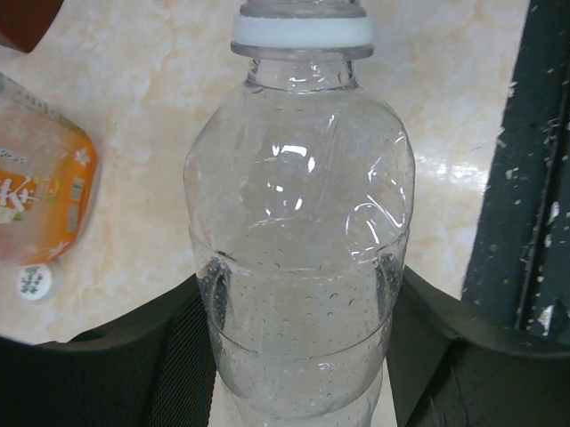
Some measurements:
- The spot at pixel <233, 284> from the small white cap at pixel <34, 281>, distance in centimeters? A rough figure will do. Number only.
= 26
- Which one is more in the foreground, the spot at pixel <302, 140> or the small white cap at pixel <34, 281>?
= spot at pixel <302, 140>
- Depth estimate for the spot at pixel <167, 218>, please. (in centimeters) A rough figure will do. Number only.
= 29
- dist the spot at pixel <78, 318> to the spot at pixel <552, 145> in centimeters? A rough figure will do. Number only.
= 35
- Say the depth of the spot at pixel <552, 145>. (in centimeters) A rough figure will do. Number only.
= 24
